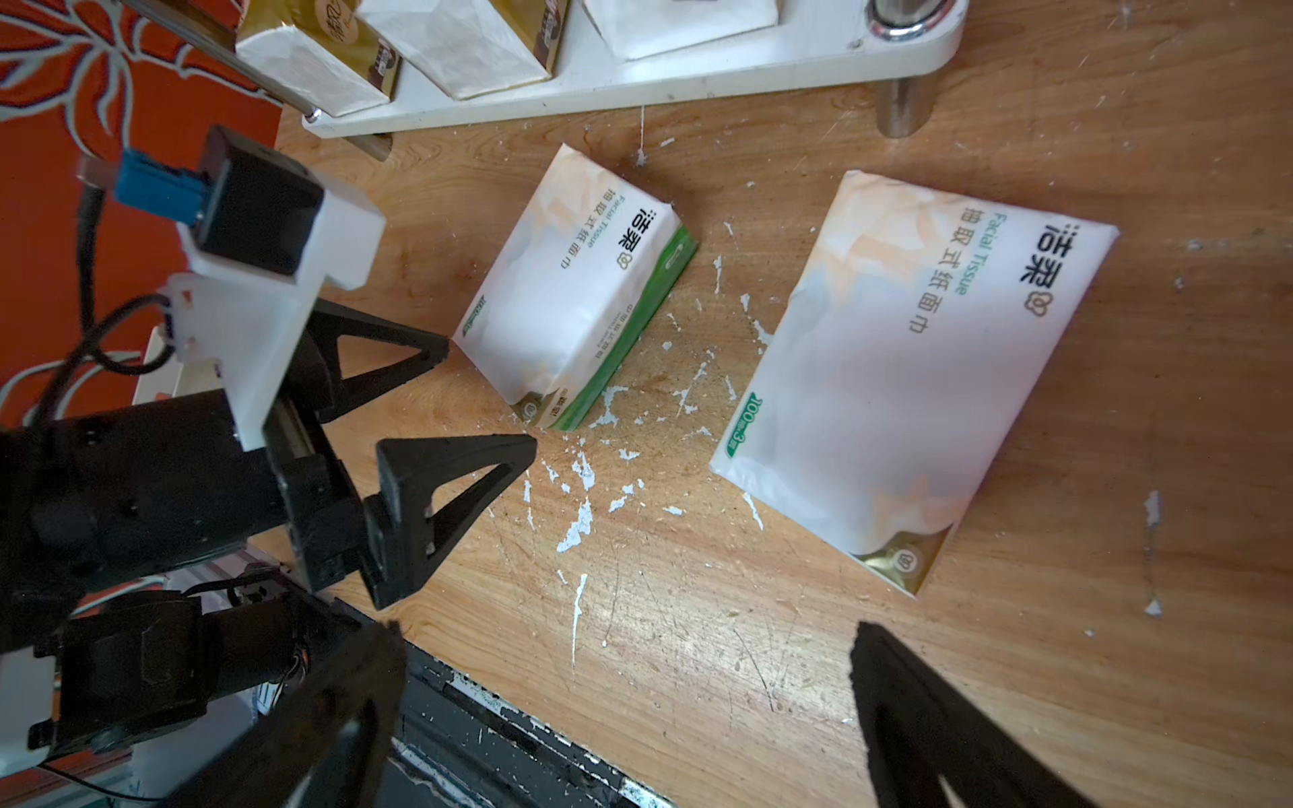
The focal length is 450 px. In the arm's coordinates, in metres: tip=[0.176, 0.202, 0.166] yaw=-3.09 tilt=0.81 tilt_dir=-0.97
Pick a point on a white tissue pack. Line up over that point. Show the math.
White tissue pack: at (940, 290)
Going straight down, the gripper lands at: (782, 560)
Error right in the image ≈ 0.072 m
Error up in the image ≈ 0.099 m
Image right, in the arm's axes = (cos(yaw), sin(yaw)) = (cos(-3.09), sin(-3.09)) = (-0.999, -0.052)
Image up, in the arm's axes = (-sin(yaw), cos(yaw)) = (0.052, -0.999)
Move = error right × image right + error up × image up = 0.072 × (-0.999, -0.052) + 0.099 × (0.052, -0.999) = (-0.067, -0.103) m
New position = tip + move = (0.176, 0.202) + (-0.067, -0.103) = (0.109, 0.099) m
Distance to move = √((-0.067)² + (-0.103)²) = 0.123 m
Lined up to begin with (within 0.02 m)? 0.123 ≥ 0.02, so no
